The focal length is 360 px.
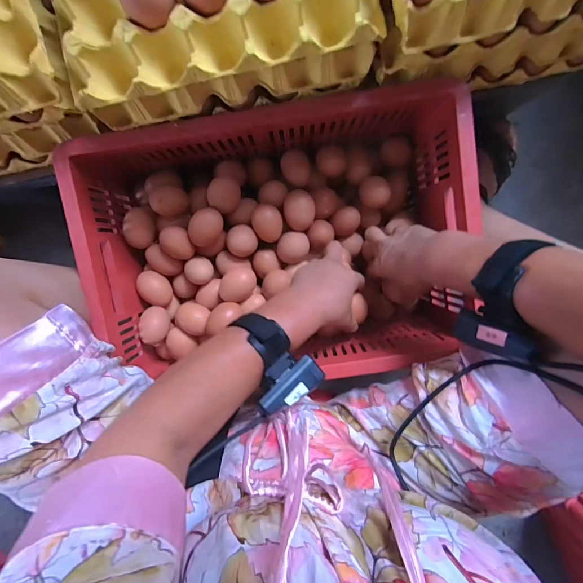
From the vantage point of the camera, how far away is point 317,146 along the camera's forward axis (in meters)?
0.501

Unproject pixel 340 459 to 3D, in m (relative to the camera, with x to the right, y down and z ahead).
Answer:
(0.047, 0.161, 0.346)

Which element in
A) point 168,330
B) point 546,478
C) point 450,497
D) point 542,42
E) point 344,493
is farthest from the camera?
point 168,330

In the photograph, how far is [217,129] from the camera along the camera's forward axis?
16.76 inches

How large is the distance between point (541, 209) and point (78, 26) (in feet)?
2.464

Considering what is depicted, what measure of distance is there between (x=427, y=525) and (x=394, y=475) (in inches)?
5.33

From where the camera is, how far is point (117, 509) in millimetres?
196

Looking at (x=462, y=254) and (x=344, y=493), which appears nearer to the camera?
(x=344, y=493)

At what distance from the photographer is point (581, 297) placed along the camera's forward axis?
25.2cm

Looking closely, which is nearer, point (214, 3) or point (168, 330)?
point (214, 3)

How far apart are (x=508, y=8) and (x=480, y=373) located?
32.4cm

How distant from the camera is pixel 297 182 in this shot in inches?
20.37

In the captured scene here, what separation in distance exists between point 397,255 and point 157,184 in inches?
13.64

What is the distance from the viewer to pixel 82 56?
32.1 cm

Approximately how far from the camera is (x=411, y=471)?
358mm

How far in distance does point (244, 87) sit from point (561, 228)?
0.637m

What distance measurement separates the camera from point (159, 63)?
0.339 meters

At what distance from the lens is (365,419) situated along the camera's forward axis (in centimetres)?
40.2

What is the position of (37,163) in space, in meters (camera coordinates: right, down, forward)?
(-0.324, -0.163, 0.463)

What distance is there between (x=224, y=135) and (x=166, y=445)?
1.135 feet

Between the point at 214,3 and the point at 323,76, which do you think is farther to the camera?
the point at 323,76

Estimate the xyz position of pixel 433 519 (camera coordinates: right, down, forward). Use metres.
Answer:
(0.092, 0.148, 0.235)

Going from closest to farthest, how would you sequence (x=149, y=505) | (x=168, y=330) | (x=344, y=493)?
(x=149, y=505), (x=344, y=493), (x=168, y=330)
